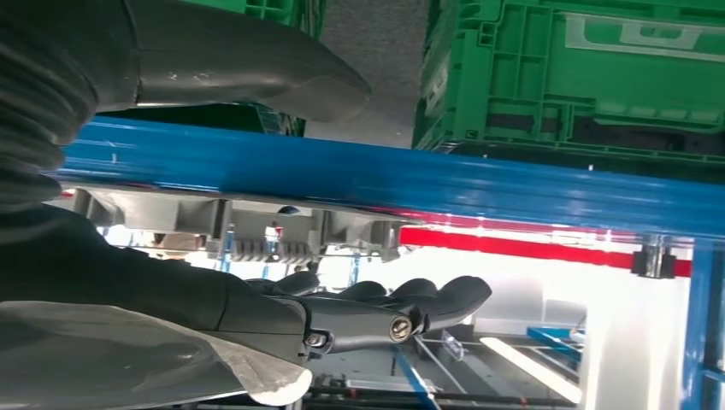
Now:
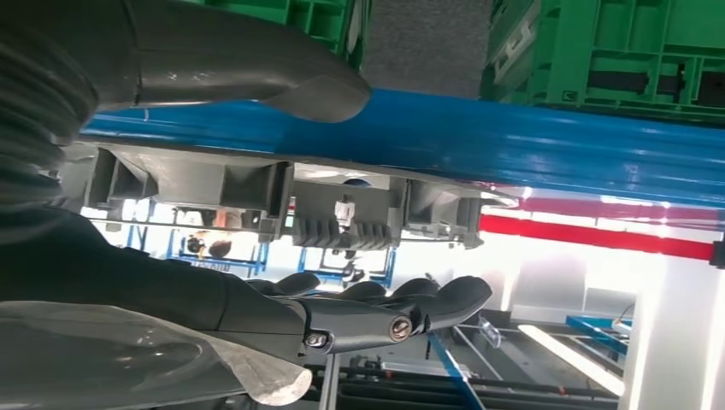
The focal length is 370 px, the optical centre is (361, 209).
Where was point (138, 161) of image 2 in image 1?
[109, 198]
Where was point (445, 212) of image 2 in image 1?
[359, 232]
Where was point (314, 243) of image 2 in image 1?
[248, 260]
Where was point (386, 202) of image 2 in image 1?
[307, 226]
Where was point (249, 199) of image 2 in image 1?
[197, 226]
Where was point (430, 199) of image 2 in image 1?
[345, 223]
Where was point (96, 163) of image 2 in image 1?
[75, 200]
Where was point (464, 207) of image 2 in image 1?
[378, 229]
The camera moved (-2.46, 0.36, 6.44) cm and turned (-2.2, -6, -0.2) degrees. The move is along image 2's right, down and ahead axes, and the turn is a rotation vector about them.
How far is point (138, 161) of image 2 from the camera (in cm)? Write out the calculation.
Same point in image 1: (109, 198)
Lens distortion: small
Without the rotation = (109, 198) rotated by (2.2, 6, 0.2) degrees = (162, 184)
Disparity in x = 162 - 138 = 24 px
Pixels from centre = 162 - 361 = -199 px
Depth = (focal length * move right - pixels from centre * move ahead) / disparity = (370 * (-2.46) - (-199) * 6.44) / 24 = (-910.2 - (-1281.56)) / 24 = 371.36 / 24 = 15.5 cm
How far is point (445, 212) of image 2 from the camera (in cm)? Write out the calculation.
Same point in image 1: (359, 232)
Lens distortion: small
Without the rotation = (359, 232) rotated by (2.2, 6, 0.2) degrees = (398, 218)
Disparity in x = 398 - 445 = -47 px
Pixels from centre = 398 - 361 = 37 px
Depth = (focal length * move right - pixels from centre * move ahead) / disparity = (370 * (-2.46) - 37 * 6.44) / (-47) = (-910.2 - 238.28) / (-47) = -1148.48 / (-47) = 24.4 cm
